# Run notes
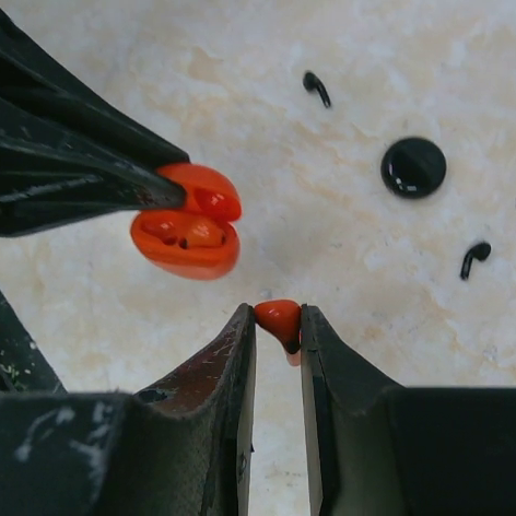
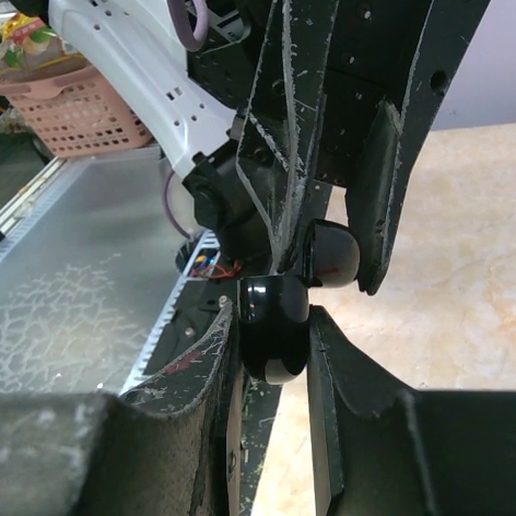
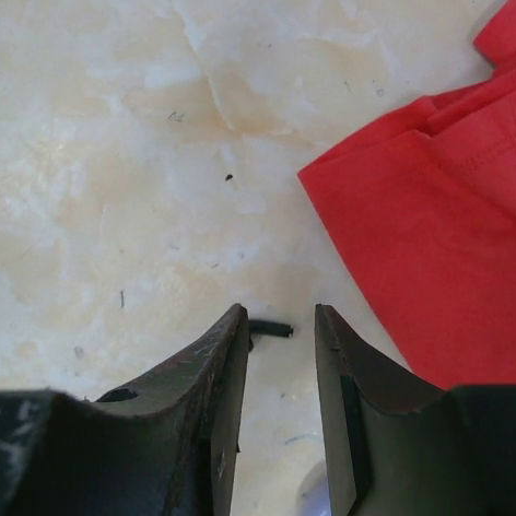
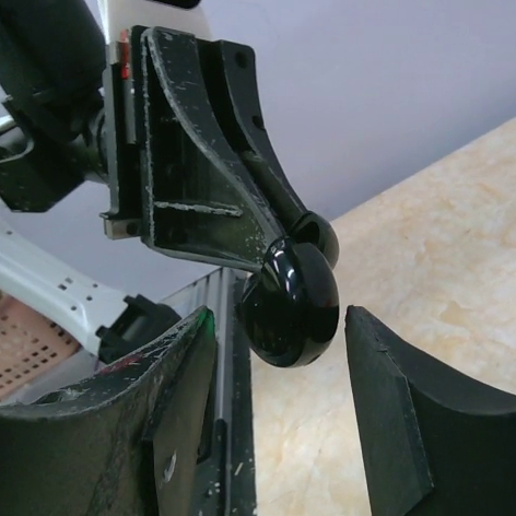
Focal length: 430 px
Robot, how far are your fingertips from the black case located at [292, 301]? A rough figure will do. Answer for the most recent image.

Estimated at 2 centimetres.

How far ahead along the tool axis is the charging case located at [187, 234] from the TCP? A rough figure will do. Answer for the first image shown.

5 centimetres from the fingertips.

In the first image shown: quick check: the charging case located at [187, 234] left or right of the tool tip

Hmm, left.

